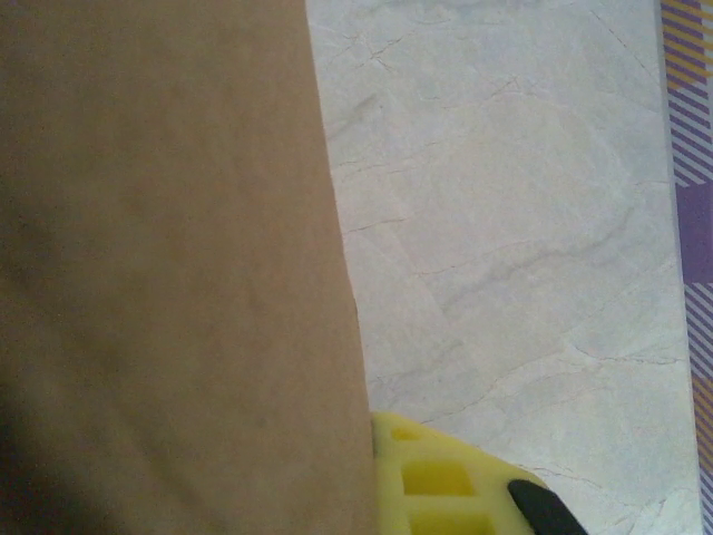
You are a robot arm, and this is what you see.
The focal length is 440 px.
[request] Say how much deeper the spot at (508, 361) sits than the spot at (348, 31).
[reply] ~1.5 inches
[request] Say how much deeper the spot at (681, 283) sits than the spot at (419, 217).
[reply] ~3.2 inches
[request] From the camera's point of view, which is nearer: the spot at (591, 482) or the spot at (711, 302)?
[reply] the spot at (591, 482)
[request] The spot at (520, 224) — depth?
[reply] ~11.0 inches
